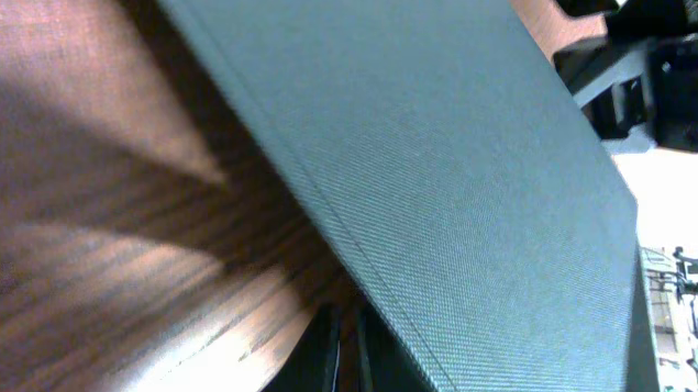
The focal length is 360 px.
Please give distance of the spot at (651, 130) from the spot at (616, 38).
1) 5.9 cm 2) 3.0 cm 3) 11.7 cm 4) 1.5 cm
1) 5.9 cm
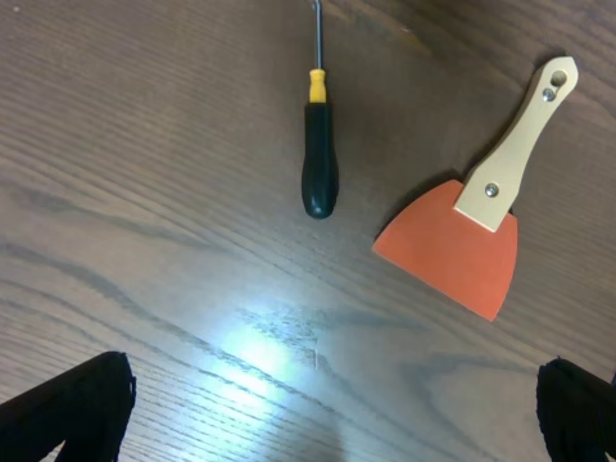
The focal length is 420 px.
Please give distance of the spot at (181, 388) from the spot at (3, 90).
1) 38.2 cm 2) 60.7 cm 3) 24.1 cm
3) 24.1 cm
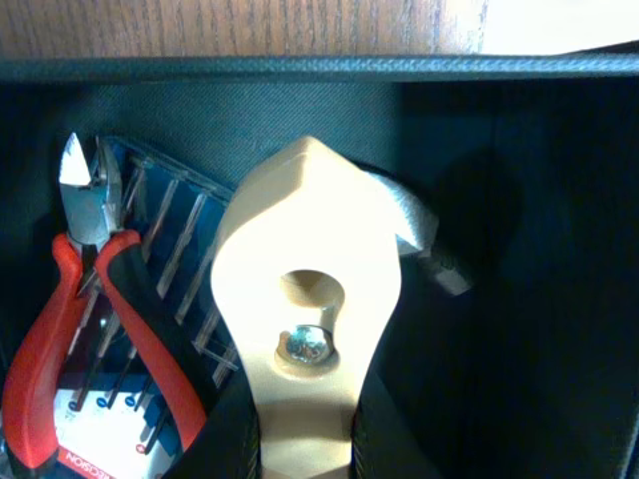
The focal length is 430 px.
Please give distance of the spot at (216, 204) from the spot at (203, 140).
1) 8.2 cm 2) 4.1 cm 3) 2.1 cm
3) 2.1 cm
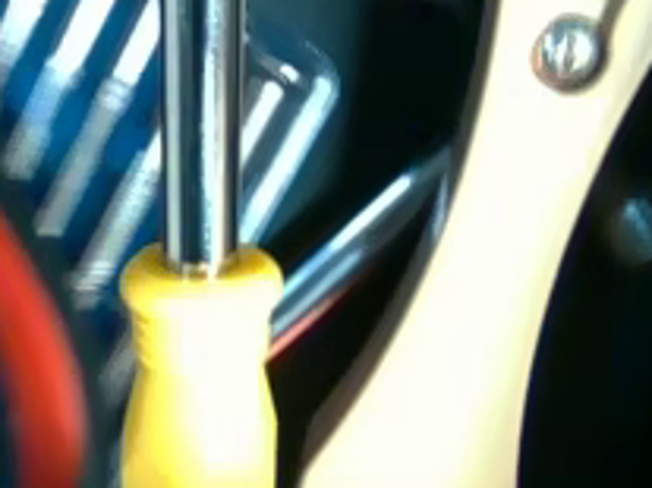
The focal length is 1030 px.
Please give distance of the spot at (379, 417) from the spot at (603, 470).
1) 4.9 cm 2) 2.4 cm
1) 4.9 cm
